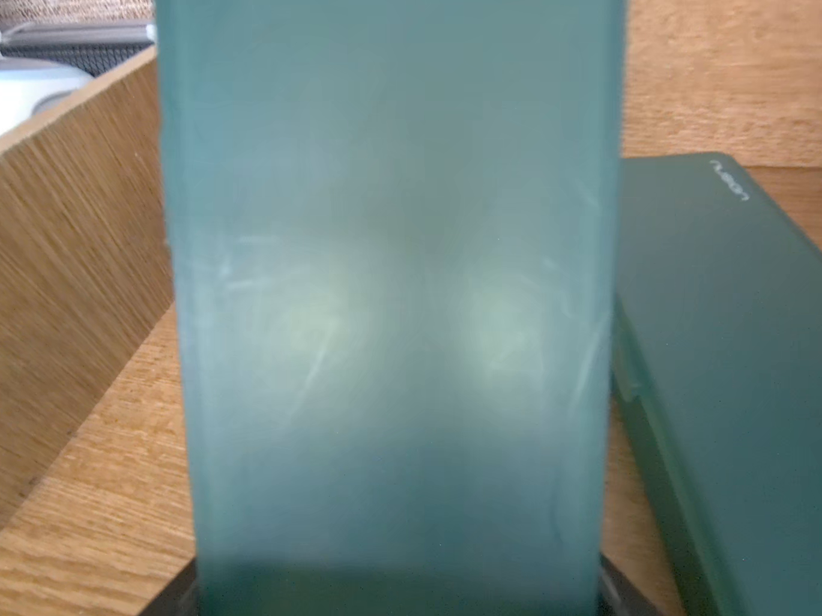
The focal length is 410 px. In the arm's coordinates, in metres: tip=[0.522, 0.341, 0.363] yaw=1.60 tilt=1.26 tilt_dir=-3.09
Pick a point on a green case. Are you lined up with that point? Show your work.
Green case: at (808, 445)
Spot straight below the gripper: (401, 555)
Error right in the picture ≈ 0.098 m
Error up in the picture ≈ 0.017 m
Picture right, in the arm's axes = (cos(yaw), sin(yaw)) = (cos(1.60), sin(1.60)) = (-0.029, 1.000)
Picture up, in the arm's axes = (-sin(yaw), cos(yaw)) = (-1.000, -0.029)
Move = error right · picture right + error up · picture up = 0.098 · (-0.029, 1.000) + 0.017 · (-1.000, -0.029) = (-0.020, 0.098) m
Goal = tip + move = (0.522, 0.341) + (-0.020, 0.098) = (0.502, 0.439) m
Distance to move = √((-0.020)² + 0.098²) = 0.100 m
Lined up (within 0.02 m)? 0.100 ≥ 0.02, so no
